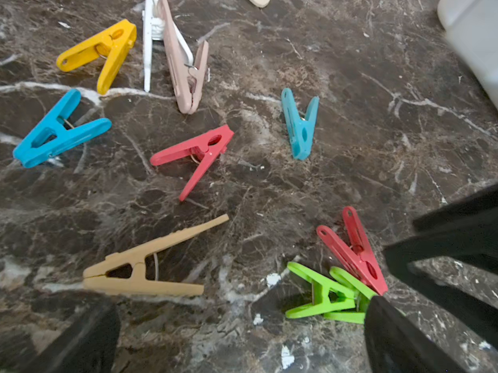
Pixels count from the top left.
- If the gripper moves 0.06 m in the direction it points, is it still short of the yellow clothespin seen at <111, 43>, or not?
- Yes.
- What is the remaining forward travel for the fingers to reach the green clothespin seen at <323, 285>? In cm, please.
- Around 5.4 cm.
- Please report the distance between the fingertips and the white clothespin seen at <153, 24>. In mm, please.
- Around 185 mm.
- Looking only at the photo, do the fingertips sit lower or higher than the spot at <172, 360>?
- Higher.
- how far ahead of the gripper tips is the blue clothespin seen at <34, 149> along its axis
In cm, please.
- Around 6.9 cm.
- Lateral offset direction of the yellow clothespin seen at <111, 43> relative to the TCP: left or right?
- Left.
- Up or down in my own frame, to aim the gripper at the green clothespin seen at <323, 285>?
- Down.
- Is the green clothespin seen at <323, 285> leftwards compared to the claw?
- No.
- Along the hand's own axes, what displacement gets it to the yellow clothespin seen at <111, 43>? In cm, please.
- Left 8.5 cm / up 7.3 cm / forward 13.0 cm.
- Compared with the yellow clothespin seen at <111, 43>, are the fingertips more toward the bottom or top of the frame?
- Bottom.
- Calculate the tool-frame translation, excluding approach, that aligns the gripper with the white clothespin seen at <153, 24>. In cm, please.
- Left 6.2 cm / up 8.3 cm.
